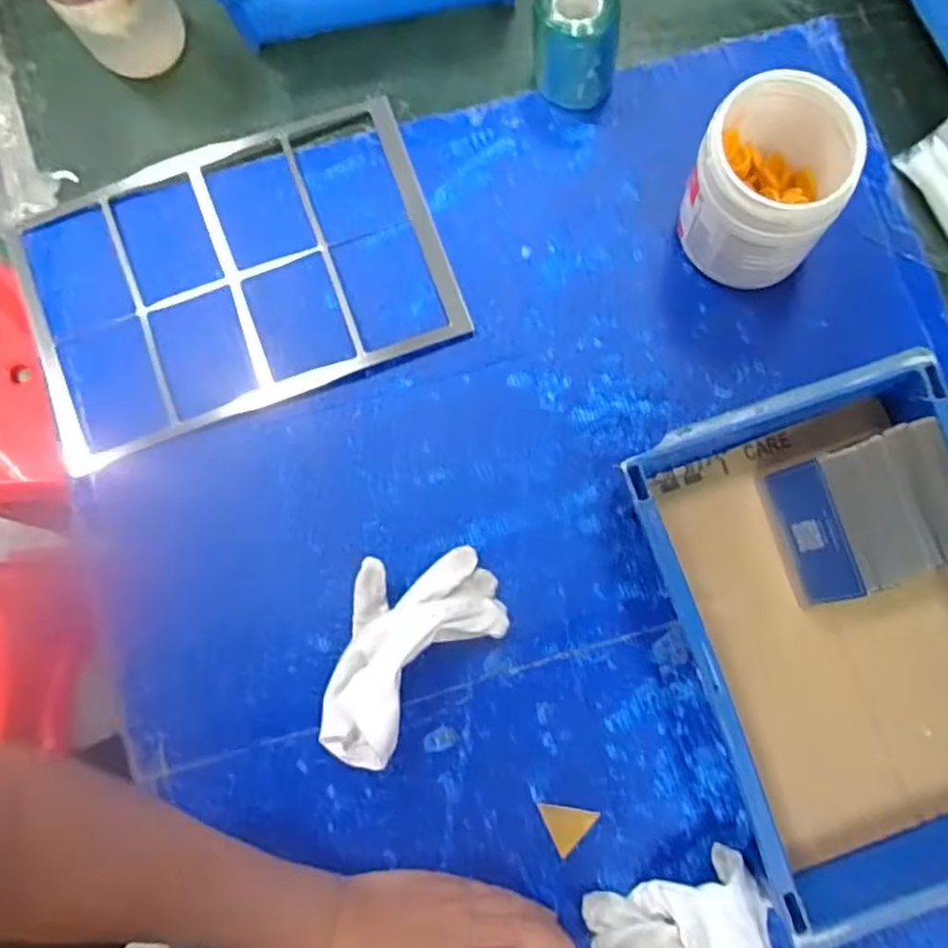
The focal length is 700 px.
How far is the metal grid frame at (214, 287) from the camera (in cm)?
50.5
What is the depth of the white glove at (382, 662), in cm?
45.2
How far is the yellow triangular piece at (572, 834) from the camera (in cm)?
45.9
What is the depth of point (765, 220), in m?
0.420
